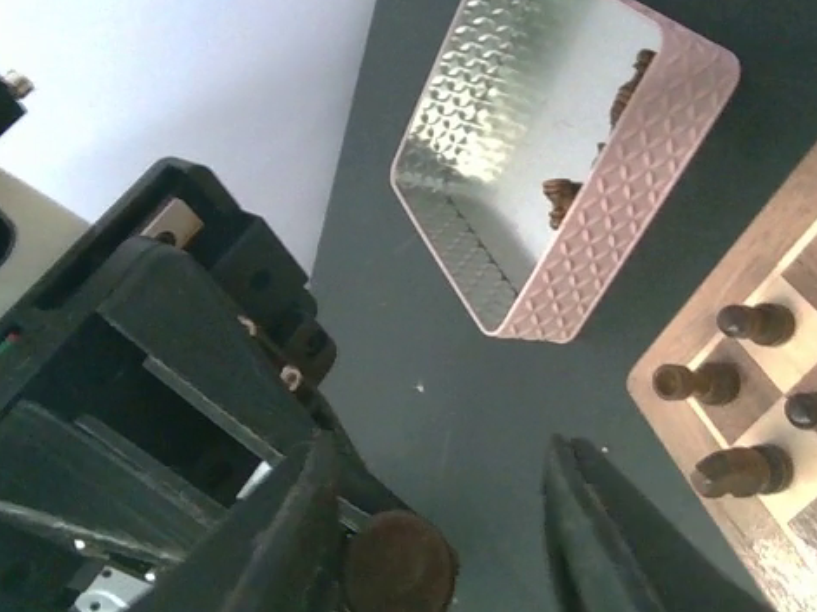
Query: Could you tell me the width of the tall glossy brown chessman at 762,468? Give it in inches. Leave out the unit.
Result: 0.6
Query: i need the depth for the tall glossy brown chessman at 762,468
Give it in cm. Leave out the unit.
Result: 22.2
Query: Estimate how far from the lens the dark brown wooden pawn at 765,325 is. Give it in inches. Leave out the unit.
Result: 9.1
